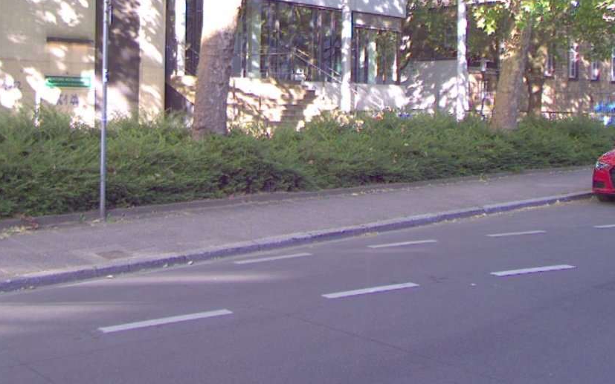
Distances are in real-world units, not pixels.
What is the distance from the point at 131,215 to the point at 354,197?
3.92 m

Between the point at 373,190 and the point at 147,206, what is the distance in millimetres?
4500

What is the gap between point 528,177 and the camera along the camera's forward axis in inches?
627

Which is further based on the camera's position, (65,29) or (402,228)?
(65,29)

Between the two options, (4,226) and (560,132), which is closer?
(4,226)

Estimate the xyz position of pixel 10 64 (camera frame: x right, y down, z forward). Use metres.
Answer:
(-6.82, -2.76, 16.08)

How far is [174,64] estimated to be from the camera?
20588mm

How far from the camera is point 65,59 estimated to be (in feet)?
56.1

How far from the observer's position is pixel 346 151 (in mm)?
13100

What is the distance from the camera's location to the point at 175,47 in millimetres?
20549

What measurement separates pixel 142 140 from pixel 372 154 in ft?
14.7

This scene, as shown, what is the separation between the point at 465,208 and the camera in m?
11.6

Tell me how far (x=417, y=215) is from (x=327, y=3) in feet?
71.3

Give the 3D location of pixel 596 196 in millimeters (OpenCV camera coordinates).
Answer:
(5175, 36, 14295)

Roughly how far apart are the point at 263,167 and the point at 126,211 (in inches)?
101

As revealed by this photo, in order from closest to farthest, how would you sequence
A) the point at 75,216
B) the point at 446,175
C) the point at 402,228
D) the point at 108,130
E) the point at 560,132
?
the point at 75,216 < the point at 402,228 < the point at 108,130 < the point at 446,175 < the point at 560,132

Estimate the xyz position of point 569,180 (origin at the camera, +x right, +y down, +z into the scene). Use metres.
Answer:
(5.26, -0.28, 15.90)

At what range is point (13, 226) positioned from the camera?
27.0 ft

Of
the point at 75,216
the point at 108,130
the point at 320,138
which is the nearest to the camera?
the point at 75,216

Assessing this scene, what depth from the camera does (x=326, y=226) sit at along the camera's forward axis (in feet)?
31.3

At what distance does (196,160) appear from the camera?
10.6 m

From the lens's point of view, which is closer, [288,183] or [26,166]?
[26,166]

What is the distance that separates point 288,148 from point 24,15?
823 centimetres
